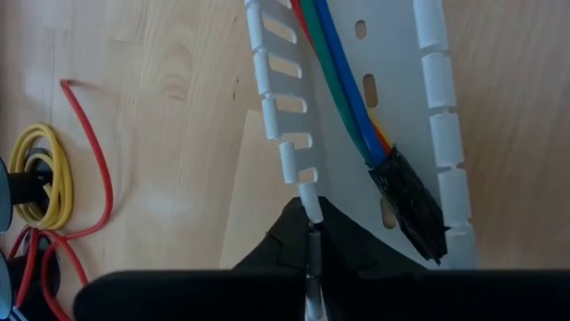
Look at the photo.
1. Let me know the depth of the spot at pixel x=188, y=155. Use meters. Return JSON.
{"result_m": 0.17}
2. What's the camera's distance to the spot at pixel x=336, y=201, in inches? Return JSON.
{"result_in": 5}
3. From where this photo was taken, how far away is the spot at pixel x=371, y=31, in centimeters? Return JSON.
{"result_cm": 11}
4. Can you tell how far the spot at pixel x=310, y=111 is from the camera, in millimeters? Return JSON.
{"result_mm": 117}
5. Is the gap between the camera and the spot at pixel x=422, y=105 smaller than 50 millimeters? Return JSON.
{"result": false}
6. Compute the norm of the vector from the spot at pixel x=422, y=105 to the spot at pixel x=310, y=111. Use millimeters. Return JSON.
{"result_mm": 42}
